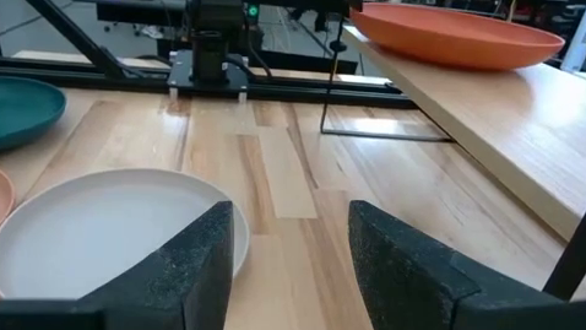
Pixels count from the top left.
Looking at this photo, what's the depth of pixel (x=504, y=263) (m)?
0.38 m
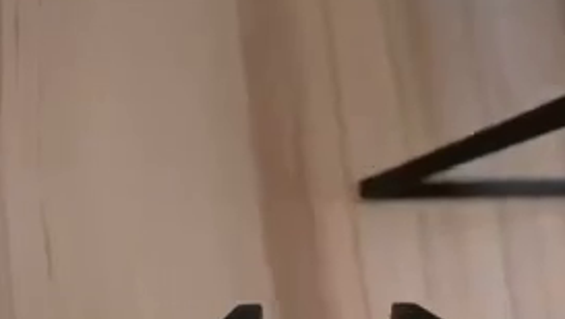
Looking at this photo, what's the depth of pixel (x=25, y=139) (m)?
0.27 m
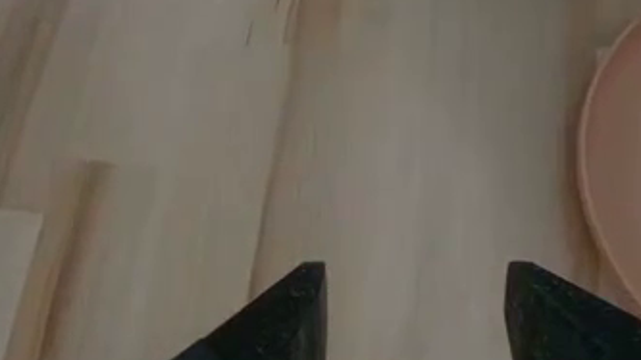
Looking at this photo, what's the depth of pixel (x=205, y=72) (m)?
0.29 m
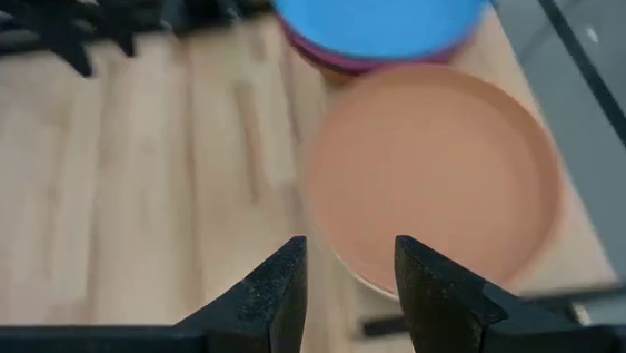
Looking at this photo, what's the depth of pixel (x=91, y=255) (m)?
0.45 m
